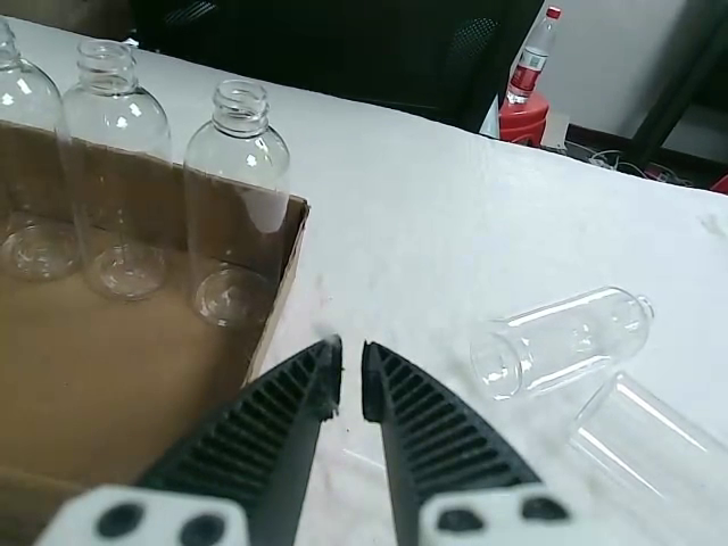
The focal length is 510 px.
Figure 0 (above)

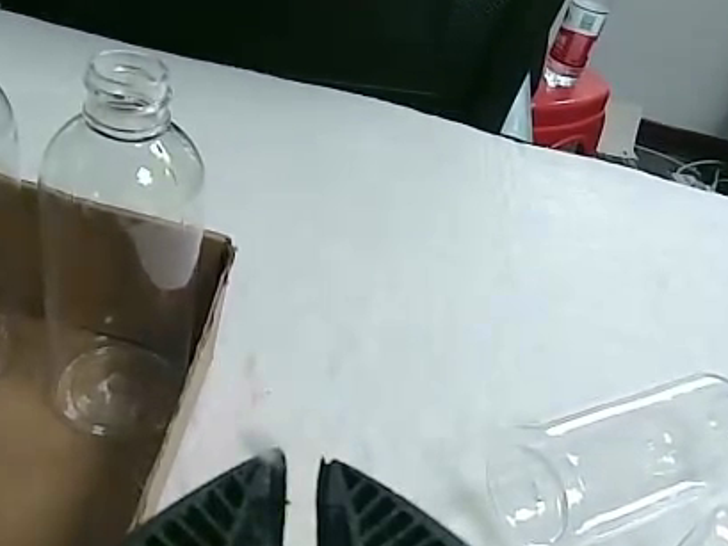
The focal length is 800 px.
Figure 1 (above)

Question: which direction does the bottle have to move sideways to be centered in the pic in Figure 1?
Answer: right

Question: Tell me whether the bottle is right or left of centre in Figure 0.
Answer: left

